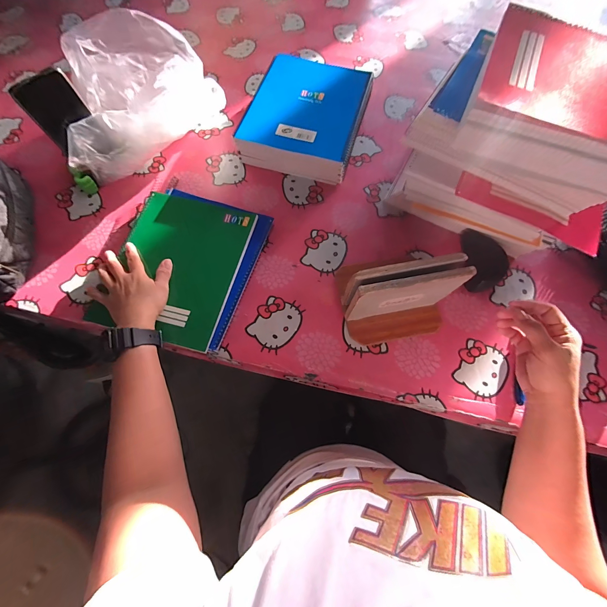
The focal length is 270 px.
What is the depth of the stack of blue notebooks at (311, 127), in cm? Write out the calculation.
Edge pixels: (246, 109), (356, 136)
True size ~ 22.7 cm
Size in pixels = sqrt((356 - 246)**2 + (136 - 109)**2) = 113 px
Distance = focal length * true size / size in pixels = 270 * 22.7 / 113 = 54.2 cm
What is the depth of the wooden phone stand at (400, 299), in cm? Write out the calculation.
Edge pixels: (343, 293), (475, 274)
True size ~ 19.5 cm
Size in pixels = sqrt((475 - 343)**2 + (293 - 274)**2) = 133 px
Distance = focal length * true size / size in pixels = 270 * 19.5 / 133 = 39.6 cm
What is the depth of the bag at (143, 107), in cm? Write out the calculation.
Edge pixels: (116, 8), (116, 181)
True size ~ 32.5 cm
Size in pixels = 181 - 8 = 173 px
Distance = focal length * true size / size in pixels = 270 * 32.5 / 173 = 50.7 cm
